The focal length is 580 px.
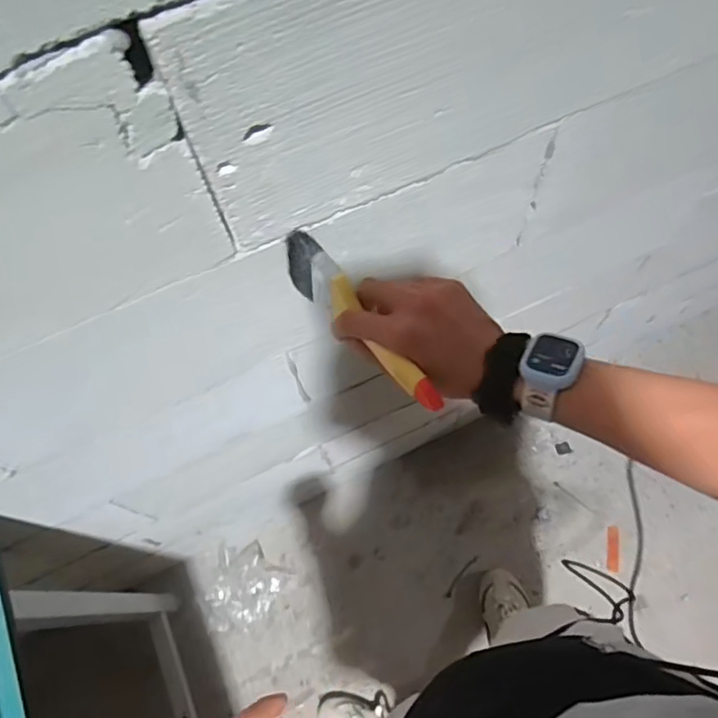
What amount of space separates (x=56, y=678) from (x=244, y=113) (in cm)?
134.3

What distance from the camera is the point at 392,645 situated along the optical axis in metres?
1.280

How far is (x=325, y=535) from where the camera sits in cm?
134.9

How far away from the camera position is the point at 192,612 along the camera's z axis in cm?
131.7

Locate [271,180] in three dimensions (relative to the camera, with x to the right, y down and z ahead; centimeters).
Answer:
(-6.3, -12.7, 41.6)

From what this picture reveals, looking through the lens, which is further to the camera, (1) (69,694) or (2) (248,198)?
(1) (69,694)

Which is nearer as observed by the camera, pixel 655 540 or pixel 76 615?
pixel 76 615

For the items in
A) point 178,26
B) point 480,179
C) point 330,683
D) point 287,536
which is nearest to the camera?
point 178,26

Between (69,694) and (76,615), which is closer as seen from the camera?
(76,615)

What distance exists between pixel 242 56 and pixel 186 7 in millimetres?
40

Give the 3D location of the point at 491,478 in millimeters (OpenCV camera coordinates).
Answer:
(315, 286, 1392)

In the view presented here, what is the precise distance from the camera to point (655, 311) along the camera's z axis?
4.243 ft

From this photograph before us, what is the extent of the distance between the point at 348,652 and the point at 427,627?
179mm

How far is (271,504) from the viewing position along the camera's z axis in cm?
138.1

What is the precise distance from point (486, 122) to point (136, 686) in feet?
4.729

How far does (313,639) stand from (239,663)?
167mm

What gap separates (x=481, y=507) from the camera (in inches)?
54.85

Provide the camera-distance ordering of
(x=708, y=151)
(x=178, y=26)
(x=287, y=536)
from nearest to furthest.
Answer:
(x=178, y=26), (x=708, y=151), (x=287, y=536)

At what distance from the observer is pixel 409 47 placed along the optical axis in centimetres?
37.2

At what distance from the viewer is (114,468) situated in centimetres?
78.1

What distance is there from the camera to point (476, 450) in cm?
138.6

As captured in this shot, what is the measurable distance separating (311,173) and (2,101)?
0.202 m

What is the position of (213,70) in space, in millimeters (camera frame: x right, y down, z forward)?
(-80, -159, 322)
